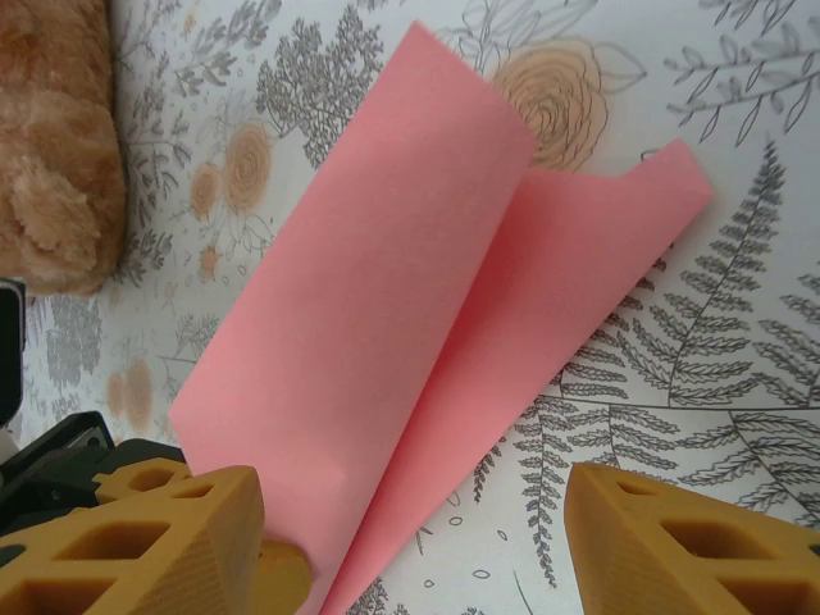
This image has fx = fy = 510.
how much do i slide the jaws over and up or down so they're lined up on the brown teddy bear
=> Left: 19.5 cm / up: 1.9 cm.
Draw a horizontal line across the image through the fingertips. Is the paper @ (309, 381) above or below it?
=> Above.
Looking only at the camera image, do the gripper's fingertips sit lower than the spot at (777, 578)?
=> No.
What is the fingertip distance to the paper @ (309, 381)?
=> Around 3.8 cm.
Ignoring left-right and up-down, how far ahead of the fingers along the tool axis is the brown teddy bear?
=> Around 21.4 cm.
